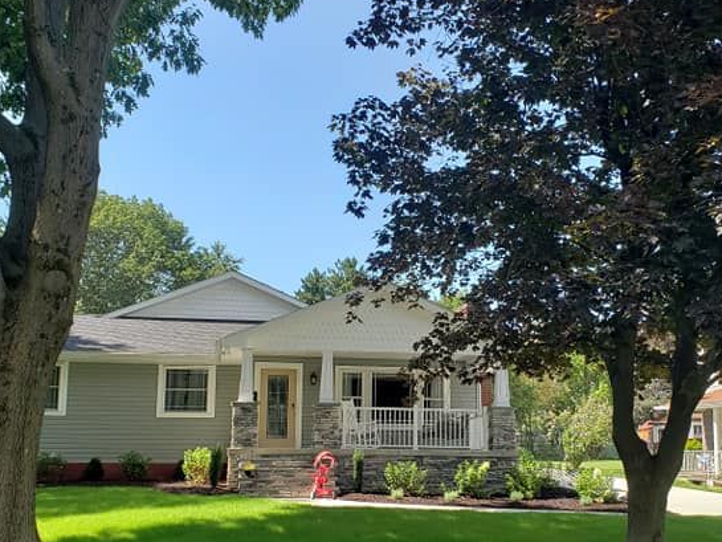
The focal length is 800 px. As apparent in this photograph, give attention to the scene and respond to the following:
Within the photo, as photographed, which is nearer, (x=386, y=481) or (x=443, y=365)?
(x=443, y=365)

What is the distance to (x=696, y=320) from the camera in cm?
554

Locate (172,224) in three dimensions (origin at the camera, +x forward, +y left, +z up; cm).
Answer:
(4955, 1145, 277)

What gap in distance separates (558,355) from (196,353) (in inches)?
494

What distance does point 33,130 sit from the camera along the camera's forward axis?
8.21 meters

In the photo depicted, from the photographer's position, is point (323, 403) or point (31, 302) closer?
point (31, 302)

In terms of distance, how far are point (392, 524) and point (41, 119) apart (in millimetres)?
6320

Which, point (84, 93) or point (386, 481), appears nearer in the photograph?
point (84, 93)

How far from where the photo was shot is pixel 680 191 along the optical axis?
6470 millimetres

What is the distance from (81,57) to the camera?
7.90m

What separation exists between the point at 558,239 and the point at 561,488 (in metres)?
10.7

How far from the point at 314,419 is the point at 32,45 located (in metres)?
10.7

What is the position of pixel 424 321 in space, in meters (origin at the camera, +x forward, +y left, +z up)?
(17.05, -1.38, -1.10)

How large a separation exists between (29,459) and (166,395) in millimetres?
12020

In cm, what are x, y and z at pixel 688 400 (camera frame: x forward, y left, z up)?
(759, -319, -127)

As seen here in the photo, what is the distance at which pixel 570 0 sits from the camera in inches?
282

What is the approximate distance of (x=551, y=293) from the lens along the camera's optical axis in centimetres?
624

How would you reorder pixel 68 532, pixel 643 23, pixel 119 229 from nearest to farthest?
pixel 643 23, pixel 68 532, pixel 119 229

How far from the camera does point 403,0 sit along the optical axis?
835 cm

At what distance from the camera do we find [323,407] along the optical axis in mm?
16441

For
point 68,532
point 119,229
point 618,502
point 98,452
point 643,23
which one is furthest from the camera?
point 119,229

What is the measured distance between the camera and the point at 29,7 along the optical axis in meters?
7.44

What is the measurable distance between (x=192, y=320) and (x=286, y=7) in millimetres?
11197
